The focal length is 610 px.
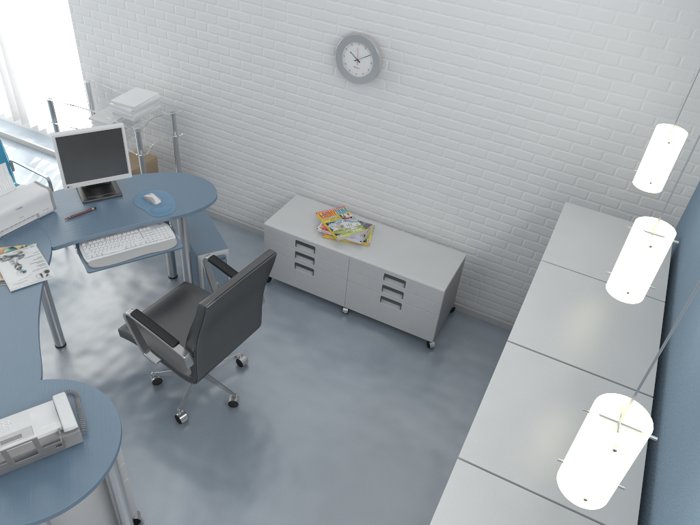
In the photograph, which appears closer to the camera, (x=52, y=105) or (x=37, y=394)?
(x=37, y=394)

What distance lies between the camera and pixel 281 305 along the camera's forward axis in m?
3.98

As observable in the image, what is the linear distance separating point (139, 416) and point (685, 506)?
2.61 metres

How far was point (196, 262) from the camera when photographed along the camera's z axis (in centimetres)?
372

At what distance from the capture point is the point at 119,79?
174 inches

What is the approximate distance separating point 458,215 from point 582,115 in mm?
949

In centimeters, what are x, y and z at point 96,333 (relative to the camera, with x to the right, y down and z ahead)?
(-153, 43, 365)

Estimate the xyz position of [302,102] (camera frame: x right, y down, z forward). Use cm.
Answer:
(-30, -100, 381)

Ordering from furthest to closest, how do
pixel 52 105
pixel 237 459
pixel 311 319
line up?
pixel 52 105 → pixel 311 319 → pixel 237 459

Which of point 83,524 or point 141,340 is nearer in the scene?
point 83,524

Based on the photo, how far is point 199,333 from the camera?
2691mm

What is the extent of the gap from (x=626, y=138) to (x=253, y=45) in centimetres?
222

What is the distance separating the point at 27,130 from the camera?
554 cm

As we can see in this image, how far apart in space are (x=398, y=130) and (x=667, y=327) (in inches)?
72.5

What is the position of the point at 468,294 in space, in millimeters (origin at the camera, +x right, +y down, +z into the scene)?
(786, 211, 4016)

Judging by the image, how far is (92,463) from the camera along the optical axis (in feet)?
7.05

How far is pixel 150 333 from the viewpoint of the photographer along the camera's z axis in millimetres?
3082

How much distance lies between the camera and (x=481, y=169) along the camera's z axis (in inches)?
138

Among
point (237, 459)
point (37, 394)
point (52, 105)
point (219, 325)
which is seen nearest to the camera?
point (37, 394)

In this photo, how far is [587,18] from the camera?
9.31 feet

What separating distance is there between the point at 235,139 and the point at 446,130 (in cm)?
155

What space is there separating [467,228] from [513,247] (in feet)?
0.98

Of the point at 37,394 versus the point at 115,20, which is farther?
the point at 115,20
